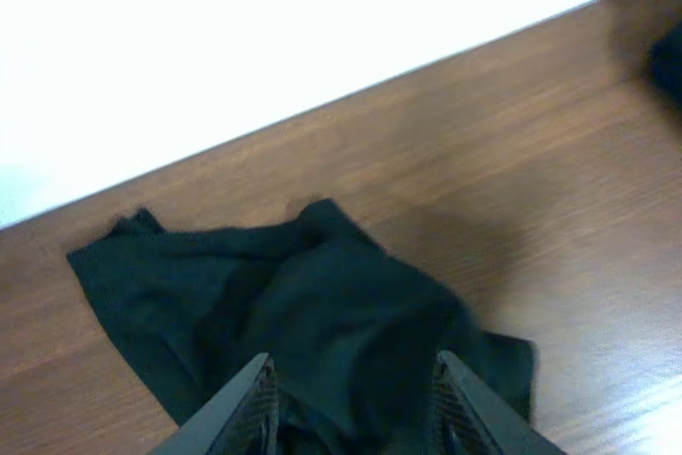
> the depth at the black garment near 288,290?
34.5 cm
> You're trying to reach the black garment near 288,290. Move left or right?
Left
